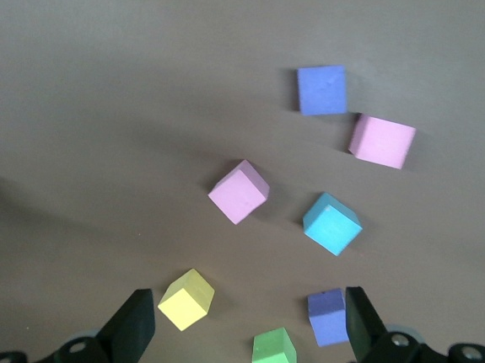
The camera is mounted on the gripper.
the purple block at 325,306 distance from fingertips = 419 mm
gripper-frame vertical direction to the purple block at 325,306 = down
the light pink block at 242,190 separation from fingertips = 305 mm
